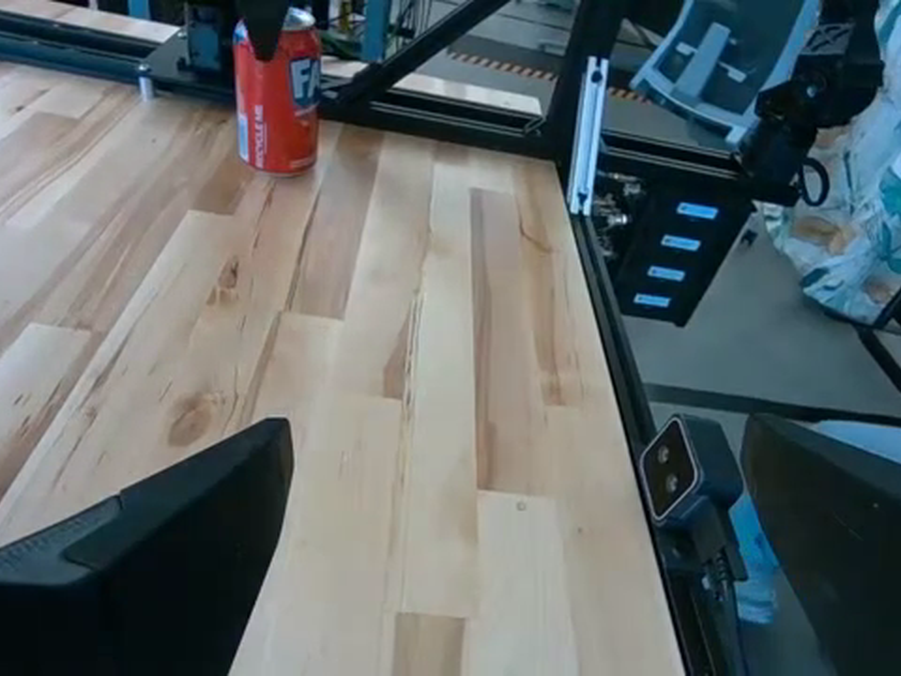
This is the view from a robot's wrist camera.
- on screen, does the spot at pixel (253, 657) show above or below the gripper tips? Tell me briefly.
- In the picture, the spot at pixel (253, 657) is below the gripper tips.
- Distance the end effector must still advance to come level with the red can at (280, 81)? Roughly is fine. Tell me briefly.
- About 41 centimetres, forward only.
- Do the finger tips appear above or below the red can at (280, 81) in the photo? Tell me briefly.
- The finger tips appear below the red can at (280, 81) in the photo.
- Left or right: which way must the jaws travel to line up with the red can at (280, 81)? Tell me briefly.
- Hmm, left.
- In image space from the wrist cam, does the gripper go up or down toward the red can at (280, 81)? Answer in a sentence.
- I'd say up.
